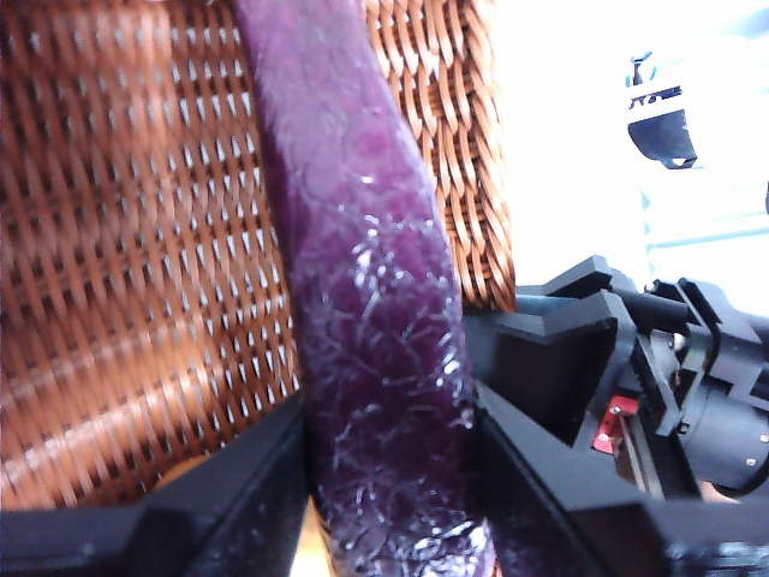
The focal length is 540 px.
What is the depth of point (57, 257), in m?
0.164
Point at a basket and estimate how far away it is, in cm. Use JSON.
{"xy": [131, 241], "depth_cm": 18.0}
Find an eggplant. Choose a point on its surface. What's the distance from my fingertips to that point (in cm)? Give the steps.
Where the fingertips would meet: at (393, 400), depth ≈ 13.3 cm
Eggplant: at (368, 313), depth ≈ 9.0 cm
Ahead = object depth - fingertip depth = 9.0 - 13.3 = -4.3 cm
Right of the fingertips ≈ -0.4 cm
Down from the fingertips ≈ -2.3 cm
Distance = sqrt(ahead^2 + right^2 + down^2) = sqrt((-4.3)^2 + (-0.4)^2 + (-2.3)^2) = 4.9 cm
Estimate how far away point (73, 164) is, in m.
0.168
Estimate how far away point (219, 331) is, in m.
0.203
